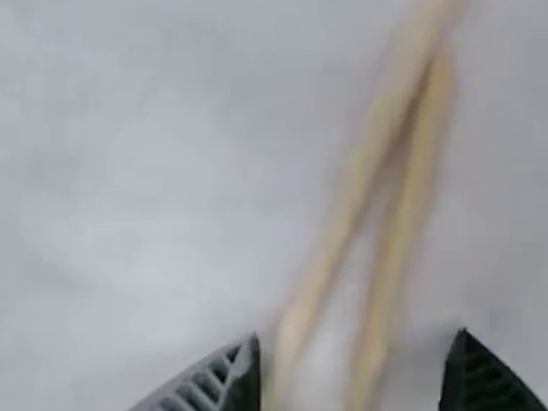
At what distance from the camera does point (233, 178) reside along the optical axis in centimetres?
12.4

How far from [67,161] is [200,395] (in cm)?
5.0

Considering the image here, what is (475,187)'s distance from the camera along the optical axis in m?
0.123

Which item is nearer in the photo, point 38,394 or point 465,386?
point 465,386

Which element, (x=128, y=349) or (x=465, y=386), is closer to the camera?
(x=465, y=386)

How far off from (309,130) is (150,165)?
0.030 metres

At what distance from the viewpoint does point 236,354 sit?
0.126 meters

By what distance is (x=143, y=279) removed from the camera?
0.134m

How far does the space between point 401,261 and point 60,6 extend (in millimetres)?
77

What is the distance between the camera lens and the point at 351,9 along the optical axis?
11.2 cm

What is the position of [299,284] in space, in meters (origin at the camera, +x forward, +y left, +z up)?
(0.132, -0.005, -0.016)

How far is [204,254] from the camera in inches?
5.15

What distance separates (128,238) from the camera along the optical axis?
130 mm

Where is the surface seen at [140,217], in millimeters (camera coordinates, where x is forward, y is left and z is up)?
(128, 26, -2)

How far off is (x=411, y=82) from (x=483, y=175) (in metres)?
0.023

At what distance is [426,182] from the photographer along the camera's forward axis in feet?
0.402

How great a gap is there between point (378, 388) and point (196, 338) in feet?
0.134

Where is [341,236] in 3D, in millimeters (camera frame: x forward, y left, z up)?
(128, -13, -6)

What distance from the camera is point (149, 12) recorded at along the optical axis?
114mm

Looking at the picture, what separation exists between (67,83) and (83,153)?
0.51 inches

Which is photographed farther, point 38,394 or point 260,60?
point 38,394
